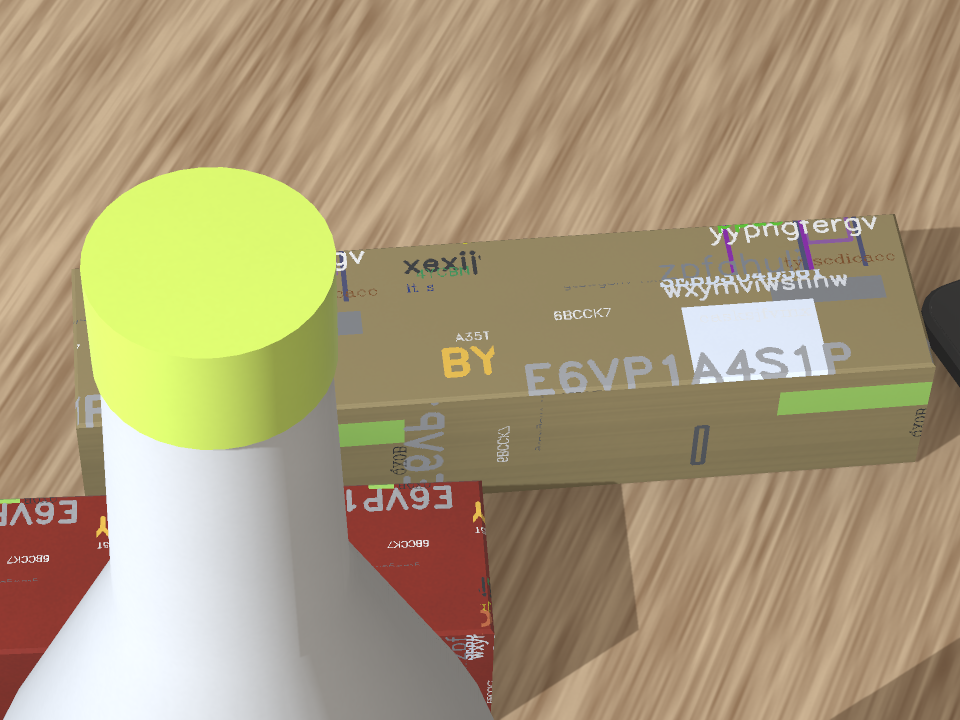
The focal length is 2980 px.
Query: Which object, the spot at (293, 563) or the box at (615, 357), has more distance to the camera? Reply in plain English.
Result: Probably the box at (615, 357).
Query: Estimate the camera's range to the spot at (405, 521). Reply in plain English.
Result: Maybe 65.4 centimetres.
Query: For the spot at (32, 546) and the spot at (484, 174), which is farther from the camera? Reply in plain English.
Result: The spot at (484, 174) is more distant.
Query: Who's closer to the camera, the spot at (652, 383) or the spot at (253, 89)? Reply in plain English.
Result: It looks like the spot at (652, 383) is nearer.
